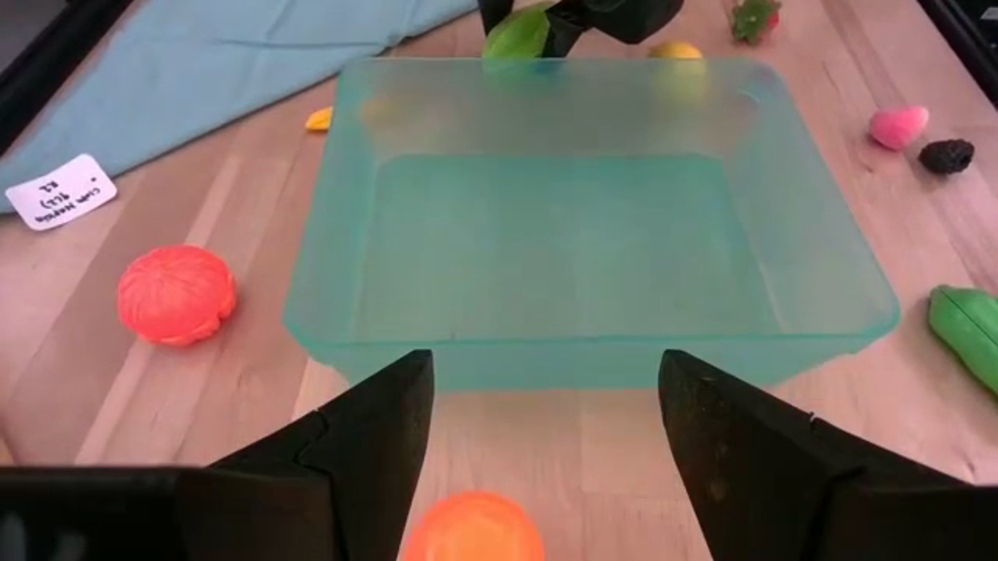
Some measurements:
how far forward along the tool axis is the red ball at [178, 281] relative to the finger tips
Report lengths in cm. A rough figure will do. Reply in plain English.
The along-axis distance from the fingertips to the red ball at [178, 281] works out to 13 centimetres.
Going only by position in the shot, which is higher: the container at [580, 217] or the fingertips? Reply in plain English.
The container at [580, 217] is higher in the shot.
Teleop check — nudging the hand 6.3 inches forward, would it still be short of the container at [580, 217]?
Yes
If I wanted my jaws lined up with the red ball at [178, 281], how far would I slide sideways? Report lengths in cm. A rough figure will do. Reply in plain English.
The sideways correction needed to align the end effector with the red ball at [178, 281] is 17 centimetres to the left.
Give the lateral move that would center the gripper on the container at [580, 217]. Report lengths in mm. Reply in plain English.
The lateral shift required before the jaws line up with the container at [580, 217] is 37 millimetres to the right.
